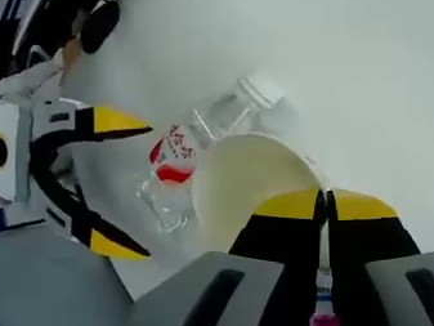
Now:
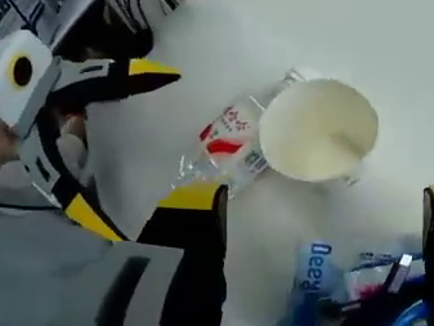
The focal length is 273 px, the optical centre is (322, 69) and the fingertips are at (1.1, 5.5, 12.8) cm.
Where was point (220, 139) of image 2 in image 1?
[168, 165]
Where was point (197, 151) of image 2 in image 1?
[150, 173]
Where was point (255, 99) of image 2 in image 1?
[201, 118]
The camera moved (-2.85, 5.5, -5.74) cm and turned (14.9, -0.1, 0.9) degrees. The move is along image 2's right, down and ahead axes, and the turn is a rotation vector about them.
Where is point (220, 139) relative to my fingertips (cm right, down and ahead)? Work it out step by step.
Match in image 1: (168, 165)
Lens distortion: too large to triangulate
Estimated depth: about 19.7 cm
Right of the camera: about -7.9 cm
Down from the camera: about 5.4 cm
Offset = (right, down, depth) - fingertips = (-7.9, 5.4, 19.7) - (1.1, 5.5, 12.8) = (-9.0, -0.1, 6.9) cm
Between the fingers? no
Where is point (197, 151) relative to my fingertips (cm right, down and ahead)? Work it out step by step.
Match in image 1: (150, 173)
Lens distortion: too large to triangulate
Estimated depth: about 20.3 cm
Right of the camera: about -10.4 cm
Down from the camera: about 6.8 cm
Offset = (right, down, depth) - fingertips = (-10.4, 6.8, 20.3) - (1.1, 5.5, 12.8) = (-11.5, 1.3, 7.5) cm
Between the fingers? no
